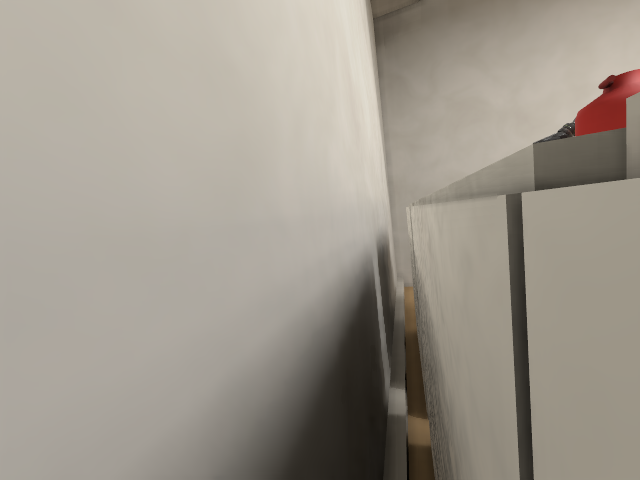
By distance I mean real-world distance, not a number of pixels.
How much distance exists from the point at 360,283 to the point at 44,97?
638 millimetres

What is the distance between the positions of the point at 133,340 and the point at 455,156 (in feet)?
9.967

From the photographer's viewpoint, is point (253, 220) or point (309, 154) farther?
point (309, 154)

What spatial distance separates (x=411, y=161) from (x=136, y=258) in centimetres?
295.7

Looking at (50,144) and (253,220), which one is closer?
(50,144)

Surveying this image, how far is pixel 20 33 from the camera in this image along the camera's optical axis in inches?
3.45

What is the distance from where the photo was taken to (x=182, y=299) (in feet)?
0.463

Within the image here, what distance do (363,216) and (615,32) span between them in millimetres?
3196

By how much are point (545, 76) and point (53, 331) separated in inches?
136.41

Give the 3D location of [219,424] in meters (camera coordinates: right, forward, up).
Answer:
(-0.067, 0.159, -0.123)

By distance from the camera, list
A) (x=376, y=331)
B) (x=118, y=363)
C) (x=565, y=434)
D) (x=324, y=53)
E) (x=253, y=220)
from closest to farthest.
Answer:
(x=565, y=434) < (x=118, y=363) < (x=253, y=220) < (x=324, y=53) < (x=376, y=331)

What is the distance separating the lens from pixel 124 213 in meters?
0.115

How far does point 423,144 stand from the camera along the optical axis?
264.3 centimetres

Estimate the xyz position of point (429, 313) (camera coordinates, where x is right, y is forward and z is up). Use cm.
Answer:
(18.8, 41.1, -12.6)

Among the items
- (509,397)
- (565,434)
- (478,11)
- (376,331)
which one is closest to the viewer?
(565,434)

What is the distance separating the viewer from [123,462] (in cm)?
10.7

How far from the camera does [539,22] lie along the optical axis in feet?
7.255

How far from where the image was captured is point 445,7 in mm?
2424

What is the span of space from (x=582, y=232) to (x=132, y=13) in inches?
8.13

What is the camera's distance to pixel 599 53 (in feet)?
6.926

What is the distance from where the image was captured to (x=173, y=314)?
0.442 feet

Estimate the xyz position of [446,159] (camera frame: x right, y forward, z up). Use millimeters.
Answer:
(1368, 2590, 871)

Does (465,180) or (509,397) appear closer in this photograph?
(509,397)
